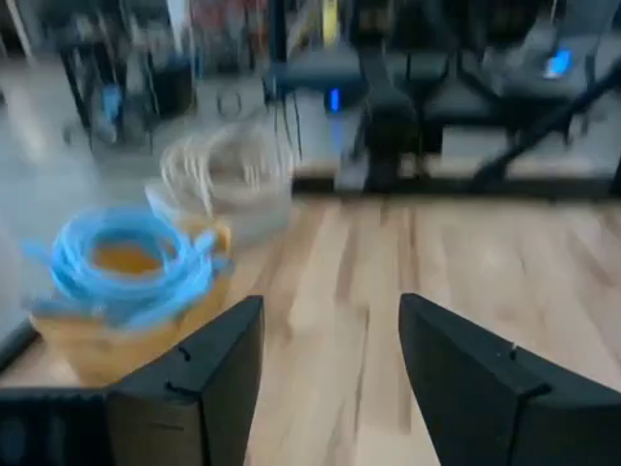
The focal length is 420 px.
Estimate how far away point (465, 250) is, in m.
0.539
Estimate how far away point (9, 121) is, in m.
3.850
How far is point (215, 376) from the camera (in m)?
0.067
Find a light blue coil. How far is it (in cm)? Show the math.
Position in the image: (136, 302)
Edges: (49, 267), (225, 267)
Size in the image = 225 - 49 = 176 px
True size ≈ 17.9 cm
Depth = focal length * true size / size in the image = 420 * 17.9 / 176 = 42.7 cm
